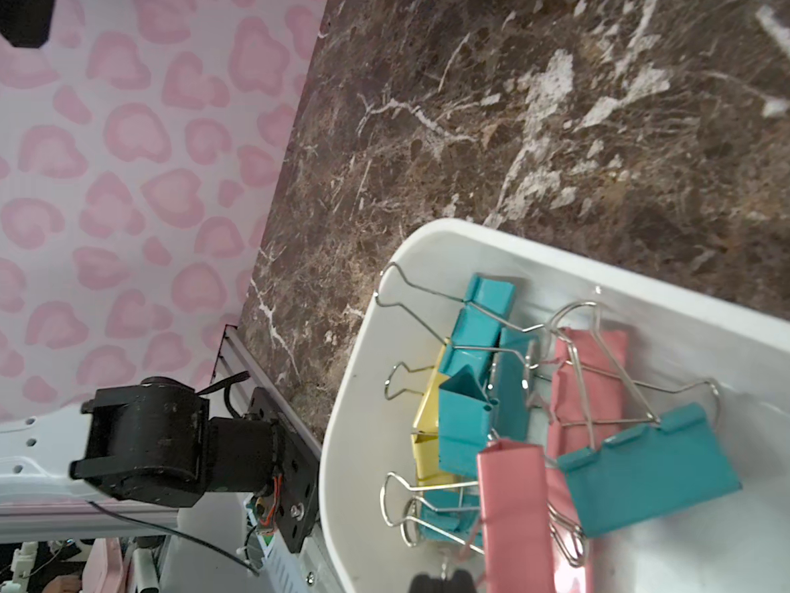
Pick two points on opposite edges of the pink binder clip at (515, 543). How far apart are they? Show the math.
Actual size ≈ 2.1 cm
Edges: (483, 547), (553, 540)
Apparent size = √((553 - 483)² + (547 - 540)²) = 70 px
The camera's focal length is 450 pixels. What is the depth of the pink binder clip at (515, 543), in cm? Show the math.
Distance = focal length × actual size / apparent size = 450 × 2.1 / 70 = 13.5 cm
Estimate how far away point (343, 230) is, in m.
0.435
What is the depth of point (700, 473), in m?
0.146
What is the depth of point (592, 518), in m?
0.158
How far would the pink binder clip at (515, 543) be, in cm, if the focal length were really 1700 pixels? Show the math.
Distance = focal length × actual size / apparent size = 1700 × 2.1 / 70 = 51.0 cm
